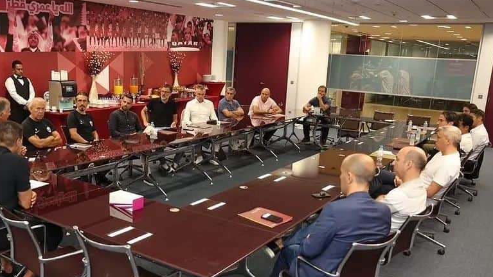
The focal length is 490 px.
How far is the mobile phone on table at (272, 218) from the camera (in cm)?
345.5
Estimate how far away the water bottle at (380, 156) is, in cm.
555.5
